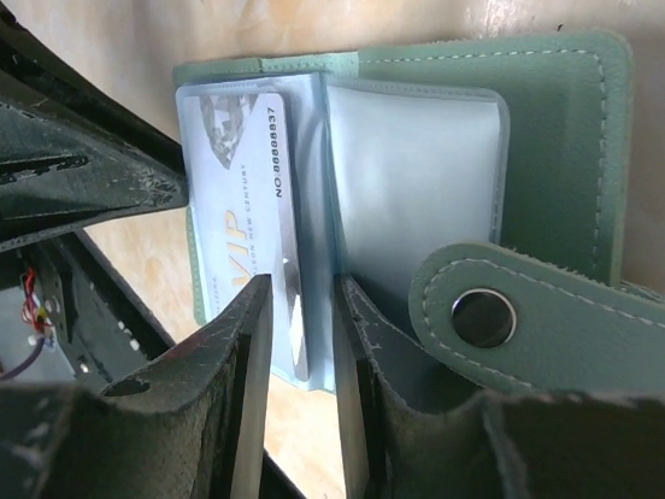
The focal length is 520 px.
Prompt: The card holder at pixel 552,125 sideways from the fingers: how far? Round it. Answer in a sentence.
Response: Relative to the jaws, the side-to-side position of the card holder at pixel 552,125 is 5 cm right.

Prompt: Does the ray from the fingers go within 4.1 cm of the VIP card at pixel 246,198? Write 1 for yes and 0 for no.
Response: 1

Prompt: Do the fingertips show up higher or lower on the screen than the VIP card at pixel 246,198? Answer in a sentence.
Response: In the camera image, the fingertips appear lower than the VIP card at pixel 246,198.

